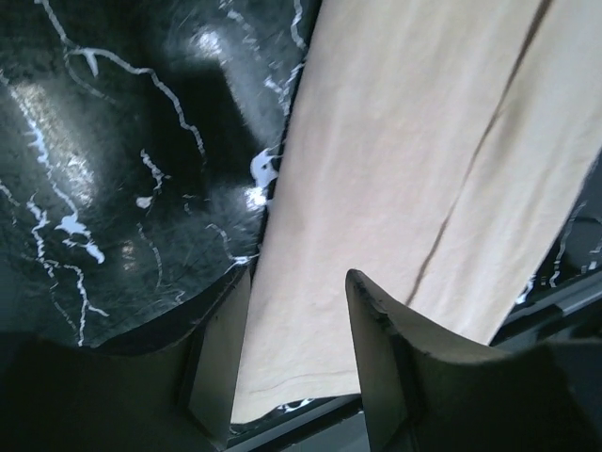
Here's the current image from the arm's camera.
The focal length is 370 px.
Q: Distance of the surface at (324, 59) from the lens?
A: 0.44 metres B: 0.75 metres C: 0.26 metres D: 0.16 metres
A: D: 0.16 metres
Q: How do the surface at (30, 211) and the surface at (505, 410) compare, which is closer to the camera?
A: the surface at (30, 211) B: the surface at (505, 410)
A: B: the surface at (505, 410)
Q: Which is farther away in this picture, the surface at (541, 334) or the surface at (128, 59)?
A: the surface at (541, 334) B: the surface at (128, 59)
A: A: the surface at (541, 334)
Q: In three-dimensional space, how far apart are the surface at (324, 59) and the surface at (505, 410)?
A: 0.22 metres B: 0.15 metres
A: B: 0.15 metres
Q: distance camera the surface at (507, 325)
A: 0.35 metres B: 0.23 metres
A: A: 0.35 metres
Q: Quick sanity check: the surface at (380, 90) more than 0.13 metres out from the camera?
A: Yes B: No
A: A: Yes
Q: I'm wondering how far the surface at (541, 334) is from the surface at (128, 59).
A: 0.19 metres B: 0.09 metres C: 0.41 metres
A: C: 0.41 metres
